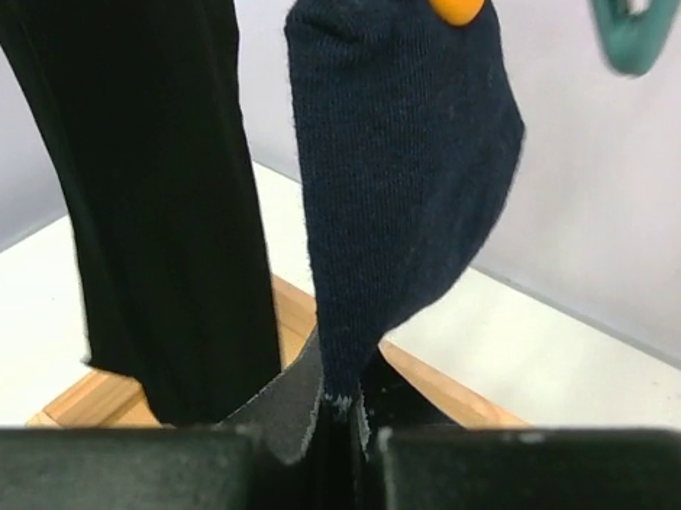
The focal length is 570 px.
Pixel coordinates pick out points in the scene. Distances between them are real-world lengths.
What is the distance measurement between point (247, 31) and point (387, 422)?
673mm

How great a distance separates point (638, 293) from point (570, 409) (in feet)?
0.461

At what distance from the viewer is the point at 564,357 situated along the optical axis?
55.4 cm

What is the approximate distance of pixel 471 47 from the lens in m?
0.101

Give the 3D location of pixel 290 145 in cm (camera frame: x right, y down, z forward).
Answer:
(-6.5, -14.2, 73.5)

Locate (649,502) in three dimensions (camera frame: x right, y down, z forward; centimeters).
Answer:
(1.7, 1.4, 3.1)

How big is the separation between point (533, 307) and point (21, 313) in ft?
1.741

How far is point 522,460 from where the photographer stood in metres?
0.033

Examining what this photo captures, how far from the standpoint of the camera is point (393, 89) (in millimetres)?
87

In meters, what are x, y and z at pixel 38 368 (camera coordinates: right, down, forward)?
(-0.281, 0.106, 0.527)

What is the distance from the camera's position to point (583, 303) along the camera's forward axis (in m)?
0.598

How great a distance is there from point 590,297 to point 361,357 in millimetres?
557

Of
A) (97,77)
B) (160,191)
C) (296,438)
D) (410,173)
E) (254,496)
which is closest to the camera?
(254,496)

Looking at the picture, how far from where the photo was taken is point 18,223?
0.723m

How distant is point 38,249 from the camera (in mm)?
642

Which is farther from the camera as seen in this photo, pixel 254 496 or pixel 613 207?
pixel 613 207

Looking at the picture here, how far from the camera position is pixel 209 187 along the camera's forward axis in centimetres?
21.4

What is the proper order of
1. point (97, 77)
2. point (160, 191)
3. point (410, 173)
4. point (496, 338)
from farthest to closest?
point (496, 338) → point (160, 191) → point (97, 77) → point (410, 173)

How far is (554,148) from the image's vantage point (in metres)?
0.525

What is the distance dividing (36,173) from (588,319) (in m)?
0.683

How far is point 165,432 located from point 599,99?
20.52 inches

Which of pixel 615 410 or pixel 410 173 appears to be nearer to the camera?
pixel 410 173

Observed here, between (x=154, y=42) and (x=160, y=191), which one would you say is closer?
(x=154, y=42)
